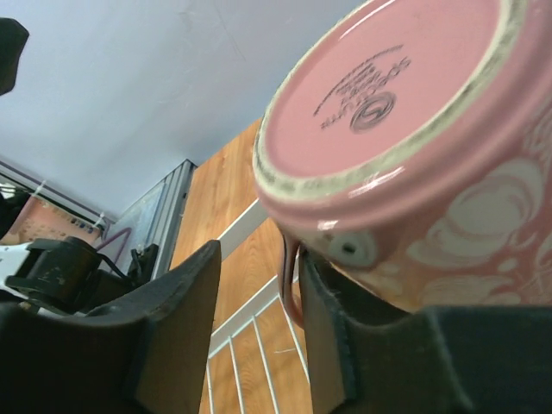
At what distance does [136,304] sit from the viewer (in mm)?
78

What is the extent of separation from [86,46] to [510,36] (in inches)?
24.43

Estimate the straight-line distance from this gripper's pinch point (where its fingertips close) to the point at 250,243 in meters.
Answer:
0.229

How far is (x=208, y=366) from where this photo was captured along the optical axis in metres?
0.310

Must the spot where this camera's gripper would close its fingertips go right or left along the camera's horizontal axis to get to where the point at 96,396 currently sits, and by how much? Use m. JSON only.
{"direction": "left", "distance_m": 0.020}

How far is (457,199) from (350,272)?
0.037 meters

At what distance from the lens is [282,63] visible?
54.4cm

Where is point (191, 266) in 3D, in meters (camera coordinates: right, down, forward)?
(-0.027, 0.020, 0.109)

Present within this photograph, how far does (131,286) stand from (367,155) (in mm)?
487

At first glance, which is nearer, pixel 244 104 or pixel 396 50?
pixel 396 50

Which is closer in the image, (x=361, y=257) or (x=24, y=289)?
(x=361, y=257)

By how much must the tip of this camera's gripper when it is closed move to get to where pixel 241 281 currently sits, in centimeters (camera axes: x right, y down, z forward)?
(-2.7, 6.1, 20.2)

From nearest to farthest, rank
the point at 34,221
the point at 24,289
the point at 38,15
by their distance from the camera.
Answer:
the point at 24,289
the point at 38,15
the point at 34,221

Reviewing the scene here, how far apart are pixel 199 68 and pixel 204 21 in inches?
2.92

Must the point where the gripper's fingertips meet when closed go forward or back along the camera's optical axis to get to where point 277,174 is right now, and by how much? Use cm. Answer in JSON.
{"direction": "back", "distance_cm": 5.9}

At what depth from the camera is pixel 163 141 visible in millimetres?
661

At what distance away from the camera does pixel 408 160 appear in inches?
2.54

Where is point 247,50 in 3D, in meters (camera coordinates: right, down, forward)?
(-0.041, -0.245, 0.530)

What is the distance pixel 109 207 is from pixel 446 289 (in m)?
0.839

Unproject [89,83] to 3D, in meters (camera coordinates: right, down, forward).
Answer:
(-0.318, -0.210, 0.574)

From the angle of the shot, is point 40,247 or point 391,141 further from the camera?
point 40,247

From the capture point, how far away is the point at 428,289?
0.088 m

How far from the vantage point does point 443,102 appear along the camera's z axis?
66 millimetres

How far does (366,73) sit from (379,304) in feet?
0.196

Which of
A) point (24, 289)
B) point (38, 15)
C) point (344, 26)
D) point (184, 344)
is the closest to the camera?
point (184, 344)

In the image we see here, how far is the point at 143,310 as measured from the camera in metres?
0.074

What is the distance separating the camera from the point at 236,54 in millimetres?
535
